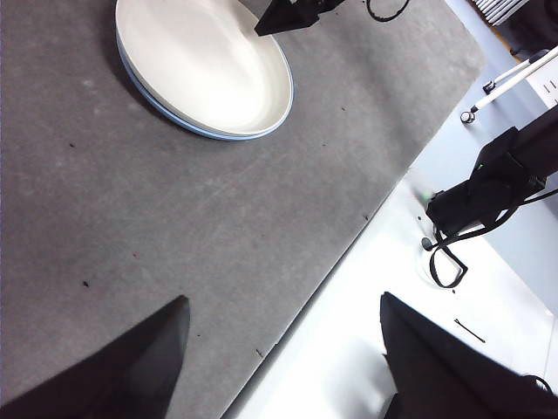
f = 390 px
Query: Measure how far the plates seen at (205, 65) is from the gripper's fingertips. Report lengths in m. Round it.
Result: 0.39 meters
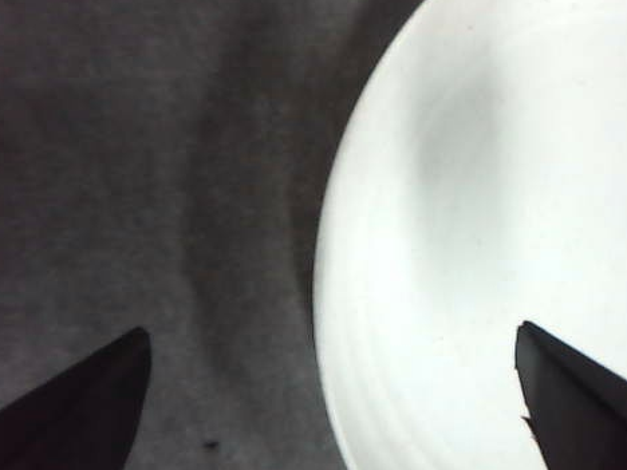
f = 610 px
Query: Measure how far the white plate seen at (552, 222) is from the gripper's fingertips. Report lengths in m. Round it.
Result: 0.09 meters
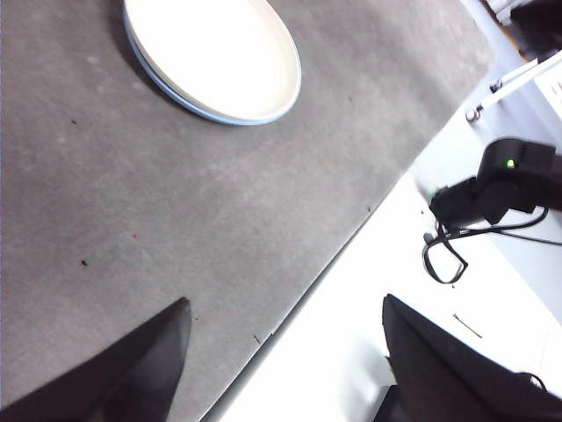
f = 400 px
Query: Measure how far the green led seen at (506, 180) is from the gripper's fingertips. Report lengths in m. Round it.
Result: 0.41 meters
